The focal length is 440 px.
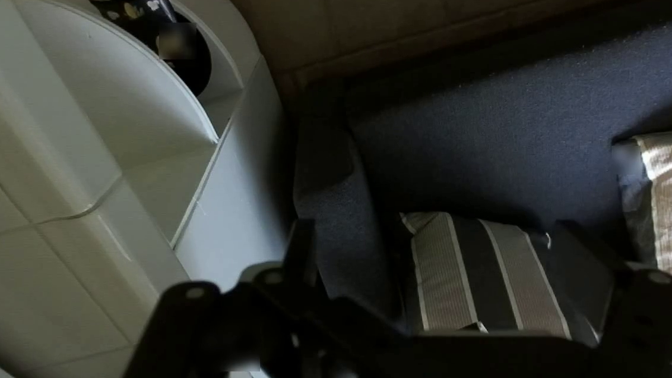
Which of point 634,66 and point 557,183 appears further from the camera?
point 557,183

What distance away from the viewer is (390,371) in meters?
0.075

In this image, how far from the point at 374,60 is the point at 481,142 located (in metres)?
0.183

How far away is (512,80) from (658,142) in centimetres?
19.3

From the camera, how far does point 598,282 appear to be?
127mm

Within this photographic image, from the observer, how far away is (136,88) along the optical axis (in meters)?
0.385

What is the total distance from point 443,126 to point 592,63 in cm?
16.6

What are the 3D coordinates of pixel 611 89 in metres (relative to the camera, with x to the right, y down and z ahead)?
(0.303, -0.109, 0.470)

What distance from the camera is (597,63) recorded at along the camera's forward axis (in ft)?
1.490

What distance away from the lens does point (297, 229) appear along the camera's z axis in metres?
0.148

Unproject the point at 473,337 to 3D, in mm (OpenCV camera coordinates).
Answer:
(30, 33, 95)

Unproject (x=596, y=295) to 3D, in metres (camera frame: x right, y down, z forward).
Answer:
(0.078, 0.032, 0.128)

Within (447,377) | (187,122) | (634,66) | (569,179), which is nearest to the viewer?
(447,377)

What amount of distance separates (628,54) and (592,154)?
0.119 metres

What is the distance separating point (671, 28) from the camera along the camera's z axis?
0.434 meters

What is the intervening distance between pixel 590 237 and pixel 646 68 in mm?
429

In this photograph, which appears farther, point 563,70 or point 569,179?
point 569,179

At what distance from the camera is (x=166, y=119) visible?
0.401m

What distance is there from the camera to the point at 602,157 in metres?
0.516

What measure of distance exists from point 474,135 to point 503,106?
0.150ft

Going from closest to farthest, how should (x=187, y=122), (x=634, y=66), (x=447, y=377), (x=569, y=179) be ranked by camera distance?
(x=447, y=377), (x=187, y=122), (x=634, y=66), (x=569, y=179)

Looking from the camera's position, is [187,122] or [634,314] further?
[187,122]

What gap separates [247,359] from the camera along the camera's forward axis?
0.117 meters
